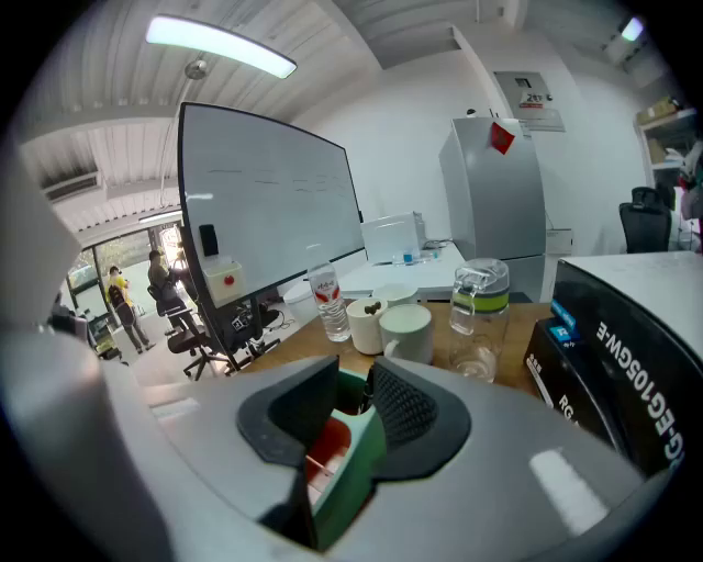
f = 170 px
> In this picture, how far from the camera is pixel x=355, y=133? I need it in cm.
About 152.5 cm.
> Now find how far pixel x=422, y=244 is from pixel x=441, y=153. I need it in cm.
Best guess: 93.0 cm.
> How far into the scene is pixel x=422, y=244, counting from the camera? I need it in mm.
Its depth is about 870 mm.
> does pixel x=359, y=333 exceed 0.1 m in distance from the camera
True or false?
true
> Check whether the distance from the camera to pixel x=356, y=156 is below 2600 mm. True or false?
true
